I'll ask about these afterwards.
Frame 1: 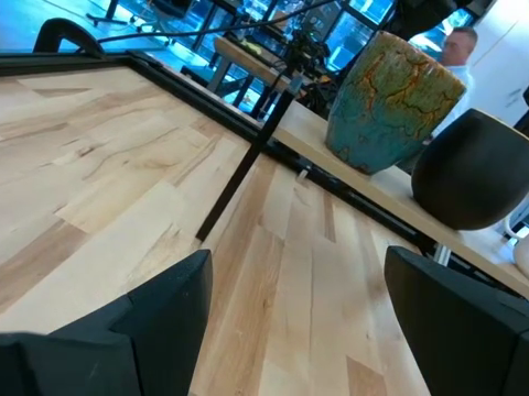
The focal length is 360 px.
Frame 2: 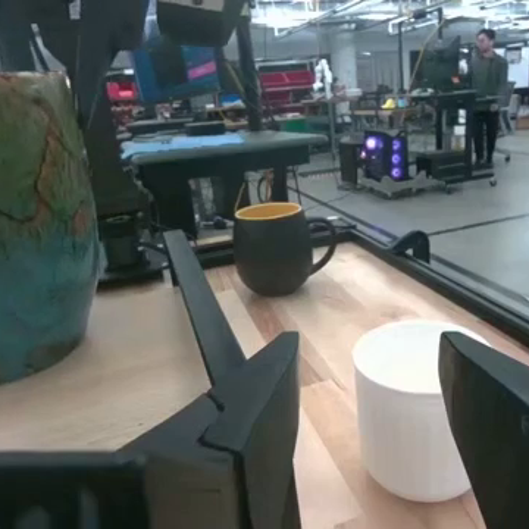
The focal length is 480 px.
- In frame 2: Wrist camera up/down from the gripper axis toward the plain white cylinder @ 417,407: down
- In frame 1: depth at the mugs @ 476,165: 343mm
